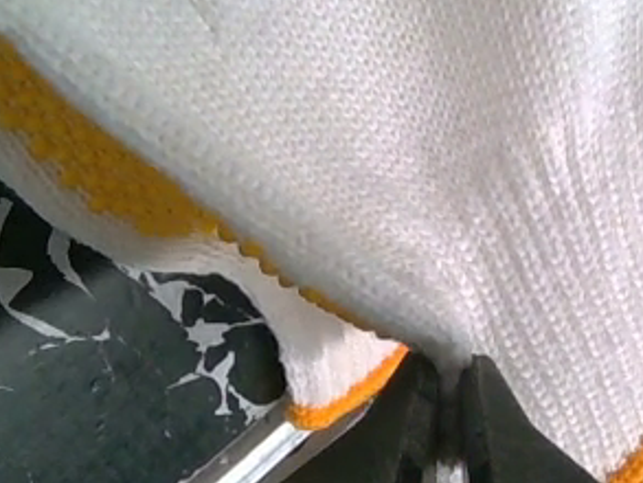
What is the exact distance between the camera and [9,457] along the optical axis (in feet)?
0.56

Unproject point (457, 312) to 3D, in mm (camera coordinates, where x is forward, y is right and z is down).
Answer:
(140, 22, 12)

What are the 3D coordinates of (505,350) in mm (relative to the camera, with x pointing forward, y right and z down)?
(144, 32, 19)

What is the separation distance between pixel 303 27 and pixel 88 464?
4.05 inches

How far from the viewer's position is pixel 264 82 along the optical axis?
0.418 ft

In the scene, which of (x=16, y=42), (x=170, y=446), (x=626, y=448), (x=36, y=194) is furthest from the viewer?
(x=170, y=446)

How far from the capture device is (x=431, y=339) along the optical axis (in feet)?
0.45

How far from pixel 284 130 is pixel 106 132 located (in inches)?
0.97

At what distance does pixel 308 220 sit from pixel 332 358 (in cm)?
5.1

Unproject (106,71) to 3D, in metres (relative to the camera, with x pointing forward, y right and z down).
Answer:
(0.116, -0.027, -0.022)

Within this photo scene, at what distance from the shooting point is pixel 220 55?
125 millimetres

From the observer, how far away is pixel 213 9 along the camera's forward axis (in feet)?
0.41

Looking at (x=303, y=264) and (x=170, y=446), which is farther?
(x=170, y=446)

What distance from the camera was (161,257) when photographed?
143 mm

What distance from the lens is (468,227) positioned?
139 millimetres

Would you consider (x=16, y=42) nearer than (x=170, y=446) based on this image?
Yes

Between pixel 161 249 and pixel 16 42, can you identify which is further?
pixel 161 249

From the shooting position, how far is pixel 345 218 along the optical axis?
0.433ft

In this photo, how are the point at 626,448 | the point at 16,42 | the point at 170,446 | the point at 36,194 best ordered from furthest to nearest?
the point at 170,446 → the point at 626,448 → the point at 36,194 → the point at 16,42

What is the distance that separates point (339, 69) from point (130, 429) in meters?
0.09

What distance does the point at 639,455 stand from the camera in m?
0.16

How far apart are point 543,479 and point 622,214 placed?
0.07 m

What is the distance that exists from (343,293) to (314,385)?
5.3 cm
